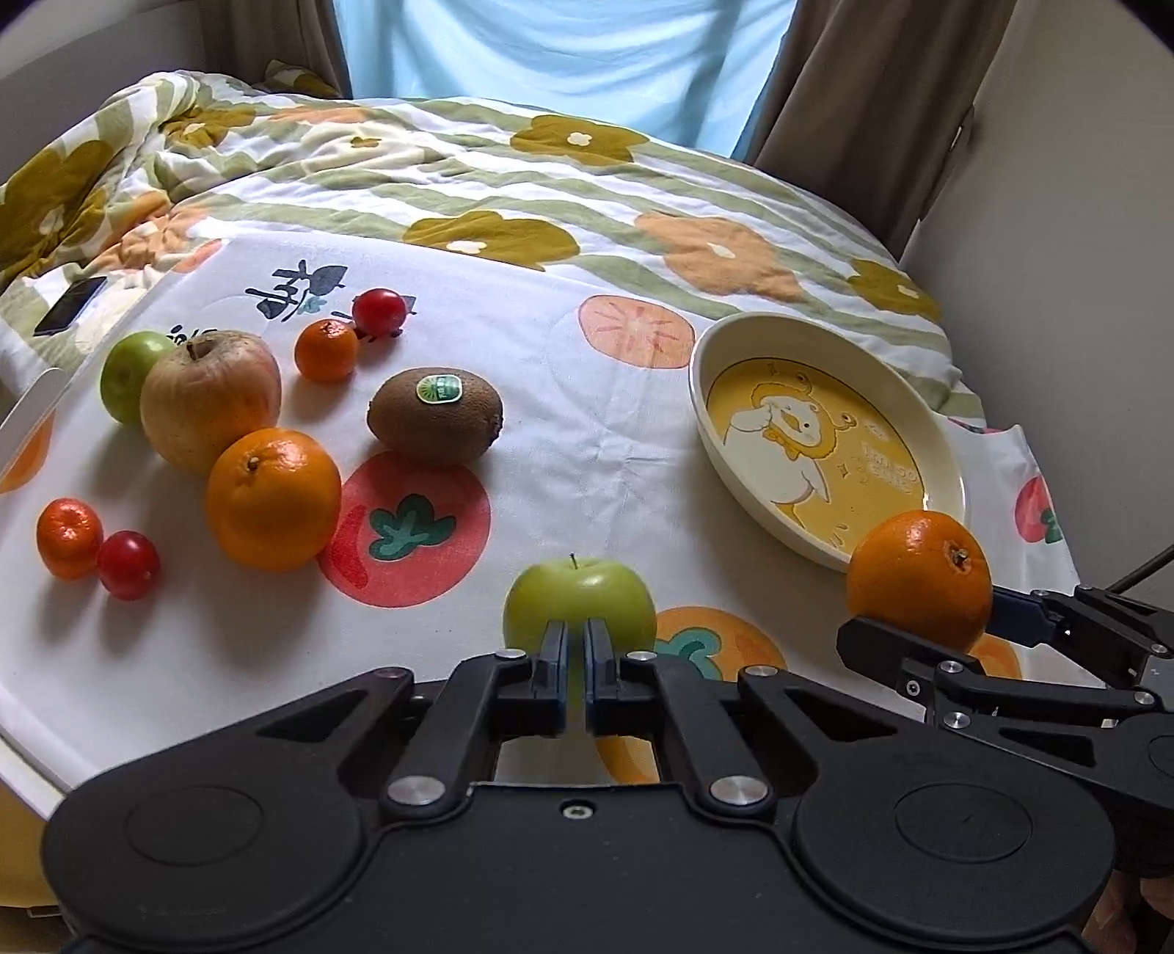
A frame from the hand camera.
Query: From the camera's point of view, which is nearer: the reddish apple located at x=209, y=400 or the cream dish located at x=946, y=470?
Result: The reddish apple.
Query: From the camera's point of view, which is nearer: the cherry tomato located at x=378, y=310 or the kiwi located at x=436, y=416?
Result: The kiwi.
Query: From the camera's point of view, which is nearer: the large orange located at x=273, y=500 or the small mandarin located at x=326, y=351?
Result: The large orange.
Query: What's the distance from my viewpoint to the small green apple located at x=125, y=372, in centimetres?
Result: Around 20.2 cm.
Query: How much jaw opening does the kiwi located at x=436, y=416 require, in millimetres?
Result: Around 45 mm.
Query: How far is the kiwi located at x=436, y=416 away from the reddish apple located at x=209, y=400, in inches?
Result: Around 4.0 in.
